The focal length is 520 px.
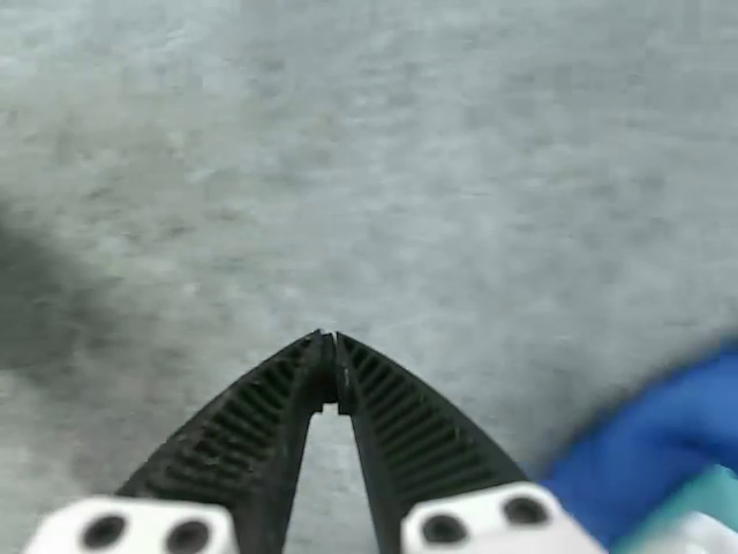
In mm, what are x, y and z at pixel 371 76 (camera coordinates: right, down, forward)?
(4, -84, 229)

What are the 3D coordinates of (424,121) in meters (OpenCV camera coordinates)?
(0.028, -0.065, 0.231)

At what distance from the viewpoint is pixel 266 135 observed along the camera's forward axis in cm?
23.4

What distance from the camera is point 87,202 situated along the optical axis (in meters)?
0.241

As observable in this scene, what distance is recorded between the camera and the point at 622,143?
0.231 metres

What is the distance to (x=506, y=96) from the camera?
22.9 centimetres

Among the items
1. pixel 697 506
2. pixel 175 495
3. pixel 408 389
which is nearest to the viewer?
pixel 175 495

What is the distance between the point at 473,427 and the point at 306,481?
18.7 centimetres

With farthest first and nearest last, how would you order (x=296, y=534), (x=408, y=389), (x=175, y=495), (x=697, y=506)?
(x=296, y=534) > (x=697, y=506) > (x=408, y=389) > (x=175, y=495)

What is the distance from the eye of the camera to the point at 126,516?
72 millimetres

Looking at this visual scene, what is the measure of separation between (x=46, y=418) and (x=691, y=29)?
345 millimetres

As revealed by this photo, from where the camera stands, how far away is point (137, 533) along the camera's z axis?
7.0cm

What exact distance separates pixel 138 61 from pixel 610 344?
248mm

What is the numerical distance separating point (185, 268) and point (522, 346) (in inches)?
6.40

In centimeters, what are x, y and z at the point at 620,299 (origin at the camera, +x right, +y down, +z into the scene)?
(11.9, 1.4, 24.2)

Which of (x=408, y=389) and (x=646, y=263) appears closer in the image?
(x=408, y=389)

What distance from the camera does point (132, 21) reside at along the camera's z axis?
0.745 feet

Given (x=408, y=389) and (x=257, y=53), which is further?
(x=257, y=53)

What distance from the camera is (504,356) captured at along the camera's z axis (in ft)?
0.813

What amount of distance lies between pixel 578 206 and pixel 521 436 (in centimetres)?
11.3

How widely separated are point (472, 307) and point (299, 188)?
97 mm

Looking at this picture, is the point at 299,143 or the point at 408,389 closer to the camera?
the point at 408,389

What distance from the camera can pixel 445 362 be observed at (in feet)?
0.817
